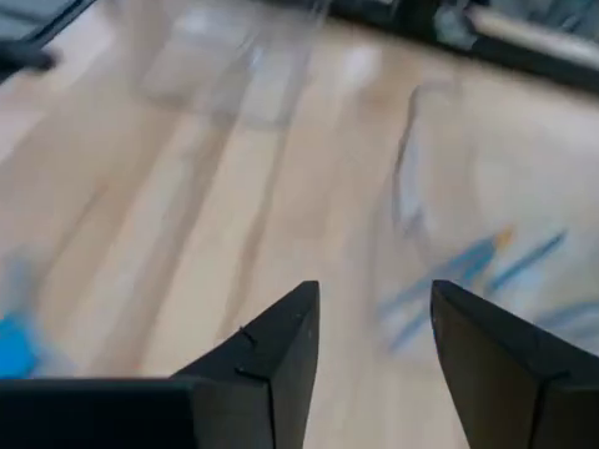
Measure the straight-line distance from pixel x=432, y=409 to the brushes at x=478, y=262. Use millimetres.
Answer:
130 mm
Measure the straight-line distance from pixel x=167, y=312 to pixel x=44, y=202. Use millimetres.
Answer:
119 mm
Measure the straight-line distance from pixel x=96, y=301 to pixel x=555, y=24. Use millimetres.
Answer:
2830 mm
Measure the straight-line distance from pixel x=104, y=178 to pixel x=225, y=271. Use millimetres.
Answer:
117 mm
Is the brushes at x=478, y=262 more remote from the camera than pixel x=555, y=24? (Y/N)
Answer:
N
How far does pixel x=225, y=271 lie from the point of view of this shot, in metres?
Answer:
0.275 m
